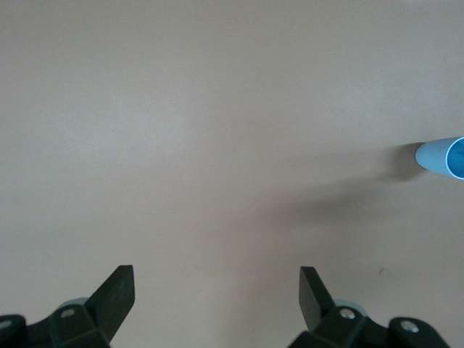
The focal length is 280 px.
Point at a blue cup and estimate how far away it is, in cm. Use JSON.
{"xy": [440, 156], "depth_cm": 51.8}
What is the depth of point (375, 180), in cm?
61.1
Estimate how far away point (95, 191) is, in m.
0.61
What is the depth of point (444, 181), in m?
0.61
